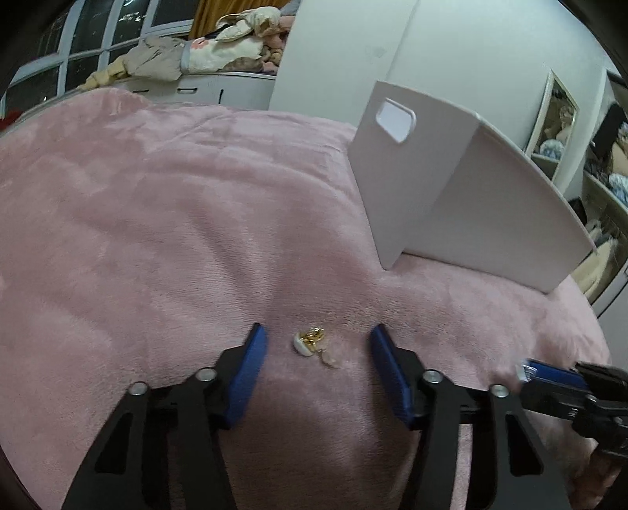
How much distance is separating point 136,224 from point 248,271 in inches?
2.85

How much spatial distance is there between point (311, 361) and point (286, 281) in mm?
40

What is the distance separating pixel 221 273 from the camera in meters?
0.104

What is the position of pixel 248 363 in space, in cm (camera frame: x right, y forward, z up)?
(-2.3, 7.7, -3.2)

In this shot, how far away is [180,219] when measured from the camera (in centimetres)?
11.7

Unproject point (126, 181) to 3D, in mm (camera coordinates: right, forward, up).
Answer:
(-136, 123, 64)

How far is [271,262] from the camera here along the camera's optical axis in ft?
0.382

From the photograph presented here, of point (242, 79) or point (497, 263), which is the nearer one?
point (497, 263)

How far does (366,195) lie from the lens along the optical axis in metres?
0.177

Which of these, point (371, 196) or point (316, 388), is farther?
point (371, 196)

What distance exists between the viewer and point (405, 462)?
6.8cm

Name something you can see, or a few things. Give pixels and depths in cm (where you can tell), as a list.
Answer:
- pink blanket [157,219]: 11.2 cm
- white box [451,188]

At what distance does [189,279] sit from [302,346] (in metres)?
0.057

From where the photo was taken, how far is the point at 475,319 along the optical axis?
0.127m

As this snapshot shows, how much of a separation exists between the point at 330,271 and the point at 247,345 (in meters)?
0.059

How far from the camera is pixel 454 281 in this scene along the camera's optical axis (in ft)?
0.468

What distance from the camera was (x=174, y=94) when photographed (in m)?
0.877

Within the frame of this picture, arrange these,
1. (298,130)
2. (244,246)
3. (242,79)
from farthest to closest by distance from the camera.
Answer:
(242,79)
(298,130)
(244,246)
